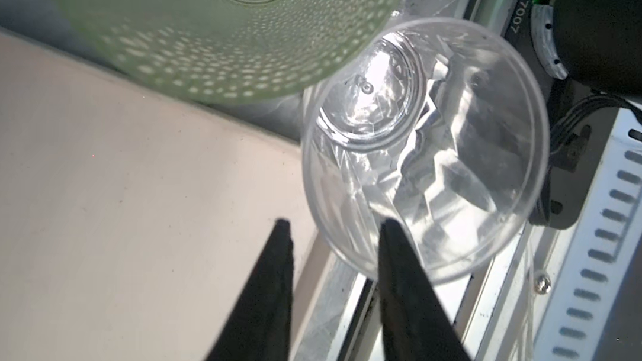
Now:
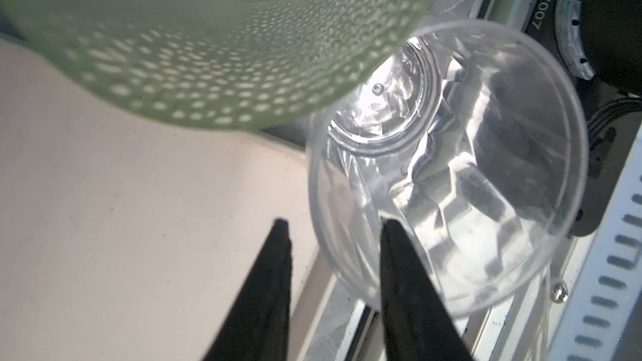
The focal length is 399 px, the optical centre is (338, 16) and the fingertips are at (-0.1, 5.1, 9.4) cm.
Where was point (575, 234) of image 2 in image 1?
[556, 226]
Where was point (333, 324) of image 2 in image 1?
[328, 314]
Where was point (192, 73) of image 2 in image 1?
[203, 61]
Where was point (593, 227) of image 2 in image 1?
[573, 220]
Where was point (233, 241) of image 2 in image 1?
[233, 231]
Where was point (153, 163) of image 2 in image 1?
[160, 157]
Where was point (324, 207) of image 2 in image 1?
[317, 191]
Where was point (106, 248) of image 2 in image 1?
[114, 238]
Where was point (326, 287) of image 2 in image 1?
[321, 275]
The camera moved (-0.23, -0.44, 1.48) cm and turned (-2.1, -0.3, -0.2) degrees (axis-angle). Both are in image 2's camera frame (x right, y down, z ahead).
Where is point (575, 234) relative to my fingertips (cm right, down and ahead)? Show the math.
In image 1: (556, 226)
Lens distortion: small
Corrected for the turn = (556, 226) rotated by (2.1, 0.3, 0.2) degrees = (554, 209)
Shift in y = 209 - 234 = -25 px
Pixels from centre = 209 - 16 = 193 px
Depth = (focal length × move down - pixels from centre × move ahead) / shift = (399 × (-0.44) - 193 × 1.48) / (-25) = (-175.56 - 285.64) / (-25) = -461.2 / (-25) = 18.4 cm
Right of the camera ≈ 11.0 cm
Down from the camera ≈ 9.4 cm
Offset = (right, down, depth) - fingertips = (11.0, 9.4, 18.4) - (-0.1, 5.1, 9.4) = (11.1, 4.3, 9.0) cm
If I closed now, would that point be between the fingertips? no
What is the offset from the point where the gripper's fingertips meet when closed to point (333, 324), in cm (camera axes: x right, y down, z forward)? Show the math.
In image 1: (328, 314)
Lens distortion: small
Corrected for the turn = (328, 314) rotated by (2.1, 0.3, 0.2) degrees = (329, 292)
Shift in y = 292 - 324 = -32 px
Pixels from centre = 292 - 16 = 276 px
Depth = (focal length × move down - pixels from centre × move ahead) / shift = (399 × (-0.44) - 276 × 1.48) / (-32) = (-175.56 - 408.48) / (-32) = -584.04 / (-32) = 18.3 cm
Right of the camera ≈ -0.2 cm
Down from the camera ≈ 13.3 cm
Offset = (right, down, depth) - fingertips = (-0.2, 13.3, 18.3) - (-0.1, 5.1, 9.4) = (-0.1, 8.2, 8.9) cm
If I closed now, would that point be between the fingertips? no
